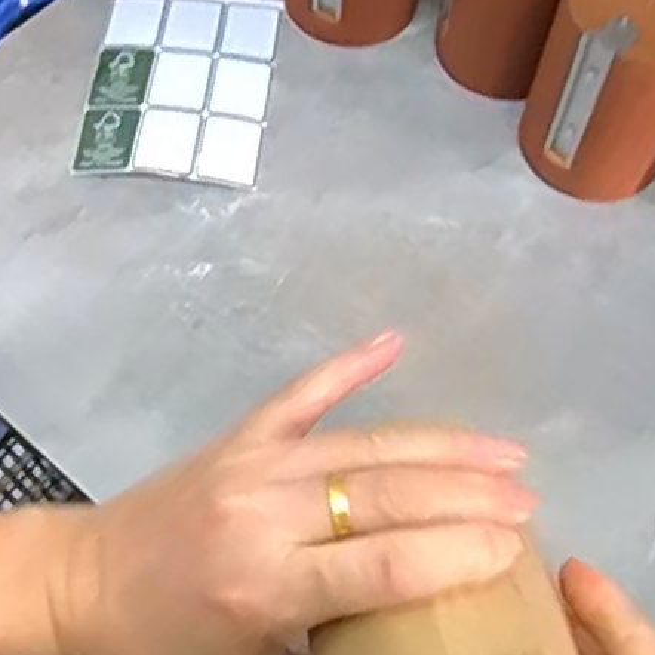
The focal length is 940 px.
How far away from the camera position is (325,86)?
0.538 metres

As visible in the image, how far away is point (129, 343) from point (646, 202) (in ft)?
0.924

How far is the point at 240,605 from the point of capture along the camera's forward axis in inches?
10.69

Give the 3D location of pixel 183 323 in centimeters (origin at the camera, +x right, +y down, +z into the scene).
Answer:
(-7.2, -0.2, 46.2)

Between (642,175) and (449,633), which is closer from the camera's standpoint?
(449,633)

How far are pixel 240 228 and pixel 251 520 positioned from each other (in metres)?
0.239

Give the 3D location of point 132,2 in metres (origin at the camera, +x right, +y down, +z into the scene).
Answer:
(-0.116, -0.193, 0.562)

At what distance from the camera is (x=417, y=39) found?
21.97 inches

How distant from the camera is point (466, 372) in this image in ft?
1.496

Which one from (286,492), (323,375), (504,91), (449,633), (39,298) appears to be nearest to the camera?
(449,633)

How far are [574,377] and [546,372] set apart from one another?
0.014 meters

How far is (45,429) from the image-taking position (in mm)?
432

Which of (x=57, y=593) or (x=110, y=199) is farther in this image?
(x=110, y=199)

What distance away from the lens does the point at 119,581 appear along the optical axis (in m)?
0.292

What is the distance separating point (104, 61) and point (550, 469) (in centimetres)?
33.3

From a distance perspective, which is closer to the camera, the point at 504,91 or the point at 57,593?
the point at 57,593

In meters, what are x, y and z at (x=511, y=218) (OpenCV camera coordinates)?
(0.097, -0.057, 0.497)

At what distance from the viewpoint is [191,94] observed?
1.725ft

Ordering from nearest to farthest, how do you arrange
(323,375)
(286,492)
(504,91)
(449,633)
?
(449,633), (286,492), (323,375), (504,91)

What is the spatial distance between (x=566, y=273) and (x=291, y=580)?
273mm

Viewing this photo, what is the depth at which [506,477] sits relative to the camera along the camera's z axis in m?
0.308

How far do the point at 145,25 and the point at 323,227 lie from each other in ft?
0.561

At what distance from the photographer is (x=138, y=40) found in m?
0.544
